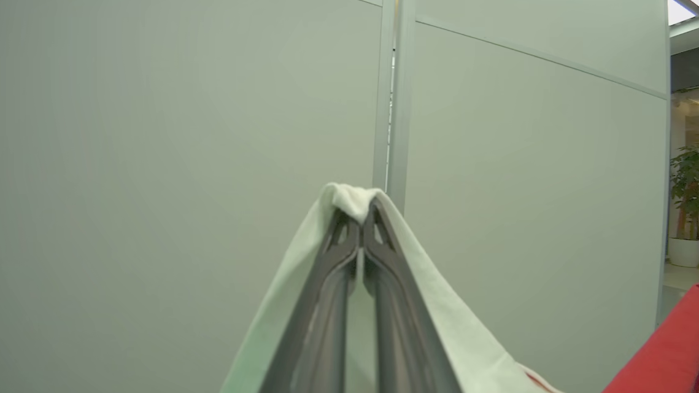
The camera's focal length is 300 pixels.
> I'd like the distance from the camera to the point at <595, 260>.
About 83.1 cm.
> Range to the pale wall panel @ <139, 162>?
About 44.1 cm.
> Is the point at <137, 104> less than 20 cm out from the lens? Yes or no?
No.
